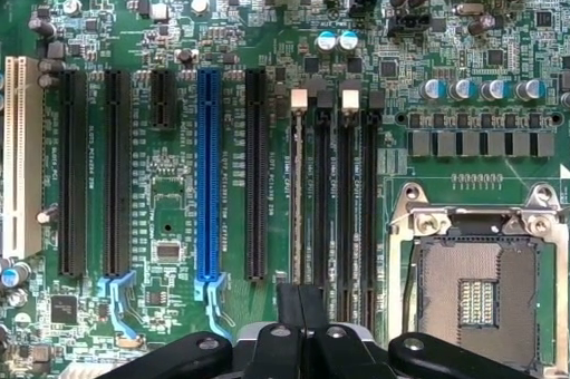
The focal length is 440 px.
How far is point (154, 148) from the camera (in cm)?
19.7
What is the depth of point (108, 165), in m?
0.191
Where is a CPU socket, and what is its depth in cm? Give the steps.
Position in the image: (475, 285)
Opposite edges: (388, 283), (568, 285)
Apparent size = sqrt((568 - 388)^2 + (285 - 283)^2) = 180 px
Real size: about 7.6 cm
Depth = focal length * real size / apparent size = 440 * 7.6 / 180 = 18.6 cm
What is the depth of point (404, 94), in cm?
19.1
